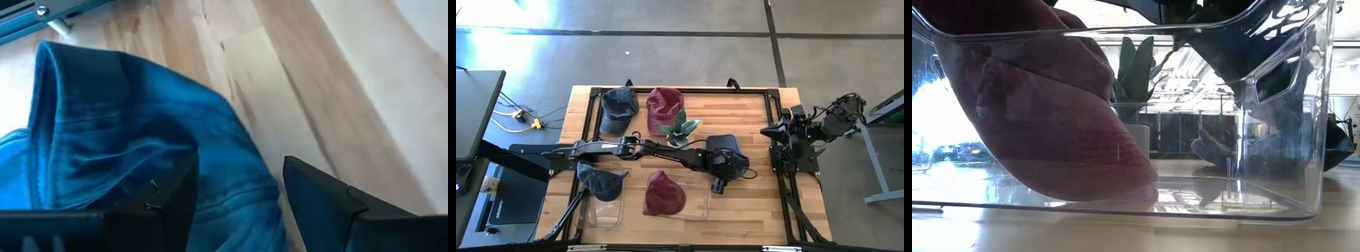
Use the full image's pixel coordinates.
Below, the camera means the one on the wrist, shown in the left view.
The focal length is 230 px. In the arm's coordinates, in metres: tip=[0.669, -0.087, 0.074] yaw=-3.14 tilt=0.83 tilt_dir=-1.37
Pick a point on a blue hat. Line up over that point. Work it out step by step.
Blue hat: pixel (140, 154)
Where the gripper would land: (254, 182)
Error right in the picture ≈ -0.074 m
Error up in the picture ≈ 0.020 m
Picture right, in the arm's axes = (cos(yaw), sin(yaw)) = (cos(-3.14), sin(-3.14)) = (-1.000, -0.002)
Picture up, in the arm's axes = (-sin(yaw), cos(yaw)) = (0.002, -1.000)
Move = error right * picture right + error up * picture up = -0.074 * (-1.000, -0.002) + 0.020 * (0.002, -1.000) = (0.074, -0.020) m
Goal = tip + move = (0.669, -0.087) + (0.074, -0.020) = (0.743, -0.107) m
Length of the move = sqrt(0.074^2 + (-0.020)^2) = 0.077 m
Already lined up (within 0.02 m)? 0.077 >= 0.02, so no
